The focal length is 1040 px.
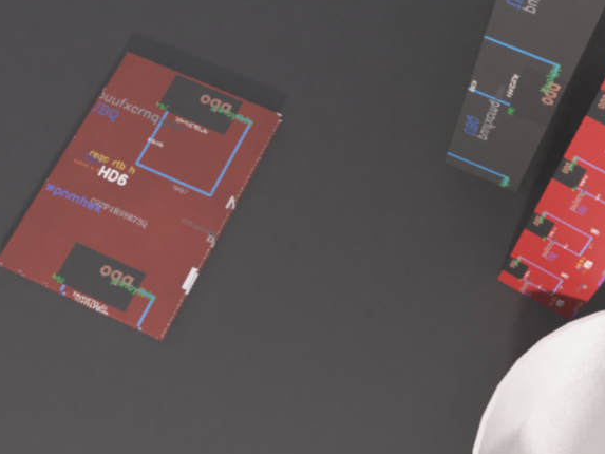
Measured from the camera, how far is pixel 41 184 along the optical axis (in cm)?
72.4

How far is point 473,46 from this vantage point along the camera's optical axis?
77.8cm

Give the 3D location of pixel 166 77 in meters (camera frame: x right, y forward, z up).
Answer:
(-0.099, 0.751, 0.108)

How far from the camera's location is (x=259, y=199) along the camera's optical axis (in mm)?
723

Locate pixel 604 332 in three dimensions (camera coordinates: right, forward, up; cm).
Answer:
(18.9, 65.5, -6.6)

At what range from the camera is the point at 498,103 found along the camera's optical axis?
646mm

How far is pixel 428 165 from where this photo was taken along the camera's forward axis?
73.7 cm

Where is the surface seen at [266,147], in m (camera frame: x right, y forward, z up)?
(-0.026, 0.739, 0.057)

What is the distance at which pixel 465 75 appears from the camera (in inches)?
30.22

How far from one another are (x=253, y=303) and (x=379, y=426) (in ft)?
0.38

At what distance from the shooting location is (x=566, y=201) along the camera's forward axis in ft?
1.89

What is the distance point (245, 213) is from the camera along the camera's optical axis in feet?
2.36

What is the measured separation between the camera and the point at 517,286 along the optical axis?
69.4 cm
